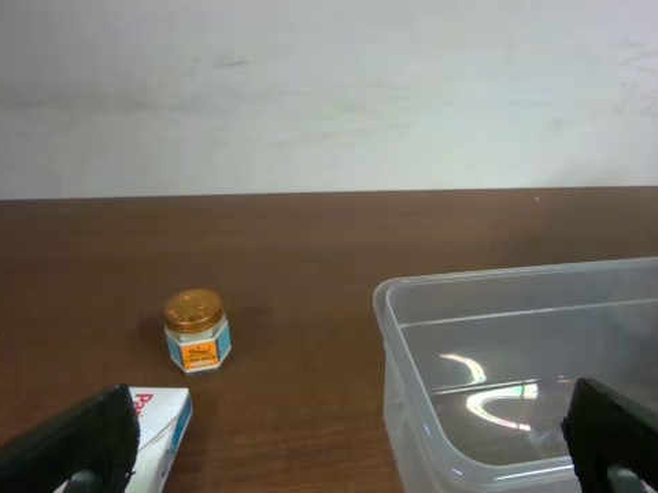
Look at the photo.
When point column 107, row 356 and point column 14, row 241 are compared by distance to the camera, the closer is point column 107, row 356.
The depth at point column 47, row 447 is 7.1 centimetres.
The camera is separated from point column 632, row 69 by 58.9 centimetres.
The direct distance between point column 107, row 356 and point column 14, row 241 works out to 24.5 centimetres.
The real-world distance between point column 632, row 69 and point column 324, row 278 is approximately 53.2 centimetres.
Given point column 610, row 89 and point column 324, row 278, the farther one from the lens is point column 610, row 89.
From where the picture was taken, point column 241, row 117 is about 57.3 centimetres away.
As the crow flies, point column 241, row 117 to point column 610, row 89 is 51.2 centimetres.
